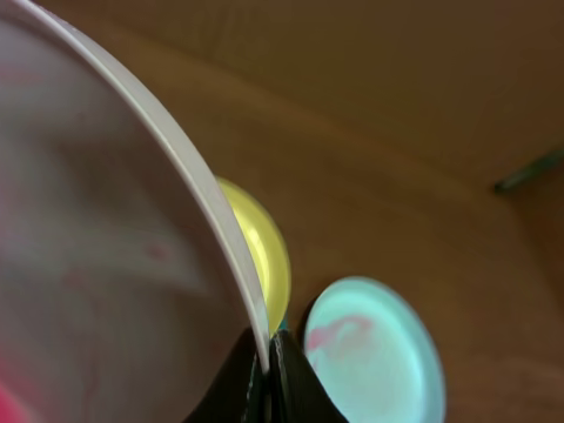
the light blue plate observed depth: 430 mm.
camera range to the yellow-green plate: 382 mm.
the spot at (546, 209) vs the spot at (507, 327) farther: The spot at (546, 209).
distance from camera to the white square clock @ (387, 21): Not in view.
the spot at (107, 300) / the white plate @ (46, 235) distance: 31 mm.
